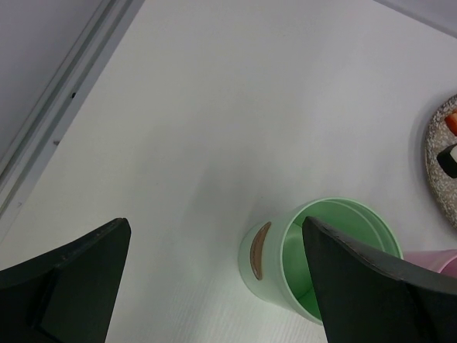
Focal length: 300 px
Suppose a light puff of air blows the green cup at (273, 267) slightly toward the camera's left. Do the green cup at (273, 267) and the food at (444, 157) end up closer together or further apart?
Answer:
further apart
If an ultrasonic sensor beside the lens pinged both, which echo would return last: the food at (444, 157) or the green cup at (273, 267)?
Answer:
the food
With a dark bar growing down from the image's top, would the green cup at (273, 267) stay uncovered longer than the food at (444, 157)?
Answer:
yes
In the image, which direction should the green cup at (273, 267) be nudged to increase its distance from the food at (444, 157), right or left?
Answer:
left
